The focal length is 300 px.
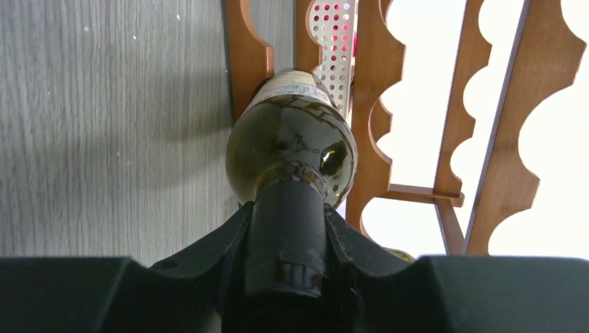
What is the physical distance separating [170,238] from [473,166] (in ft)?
1.343

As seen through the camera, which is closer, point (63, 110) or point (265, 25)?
point (63, 110)

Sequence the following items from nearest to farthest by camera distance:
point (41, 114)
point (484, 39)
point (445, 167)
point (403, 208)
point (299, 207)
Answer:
point (299, 207), point (41, 114), point (484, 39), point (445, 167), point (403, 208)

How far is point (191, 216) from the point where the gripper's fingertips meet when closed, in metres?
0.126

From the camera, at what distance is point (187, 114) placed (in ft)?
0.744

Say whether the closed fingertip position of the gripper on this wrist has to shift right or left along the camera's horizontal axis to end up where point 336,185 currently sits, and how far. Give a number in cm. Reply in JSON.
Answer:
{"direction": "right", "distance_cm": 2.7}

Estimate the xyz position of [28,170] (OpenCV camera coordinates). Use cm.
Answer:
(-11.3, 0.0, 12.7)

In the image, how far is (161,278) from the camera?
0.043 meters

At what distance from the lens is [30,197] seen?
0.130 meters

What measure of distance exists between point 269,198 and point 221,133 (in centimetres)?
17.9

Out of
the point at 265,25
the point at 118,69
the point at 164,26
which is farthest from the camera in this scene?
the point at 265,25

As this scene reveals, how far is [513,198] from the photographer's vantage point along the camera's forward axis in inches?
9.37

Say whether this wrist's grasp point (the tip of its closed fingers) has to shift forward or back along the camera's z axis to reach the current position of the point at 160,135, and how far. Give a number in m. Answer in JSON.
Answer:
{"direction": "forward", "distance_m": 0.052}

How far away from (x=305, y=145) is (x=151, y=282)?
0.350 feet

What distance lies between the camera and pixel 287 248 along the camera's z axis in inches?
3.45

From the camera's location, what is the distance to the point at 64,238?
0.477 ft

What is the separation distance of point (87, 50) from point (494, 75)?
0.433 meters

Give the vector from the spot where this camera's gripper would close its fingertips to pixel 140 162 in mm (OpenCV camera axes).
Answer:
(-91, -23, 38)

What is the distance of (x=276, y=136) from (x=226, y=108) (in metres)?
0.153

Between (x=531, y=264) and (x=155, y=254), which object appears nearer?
(x=531, y=264)

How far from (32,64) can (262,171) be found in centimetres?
10.6

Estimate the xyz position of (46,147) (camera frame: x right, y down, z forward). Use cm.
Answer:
(-11.0, -1.0, 13.4)

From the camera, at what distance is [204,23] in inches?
9.25

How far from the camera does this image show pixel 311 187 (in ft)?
0.396

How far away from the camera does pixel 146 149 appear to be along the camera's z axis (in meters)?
0.191

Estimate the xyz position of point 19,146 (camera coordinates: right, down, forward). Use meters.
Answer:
(-0.113, -0.010, 0.123)

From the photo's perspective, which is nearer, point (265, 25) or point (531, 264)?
point (531, 264)
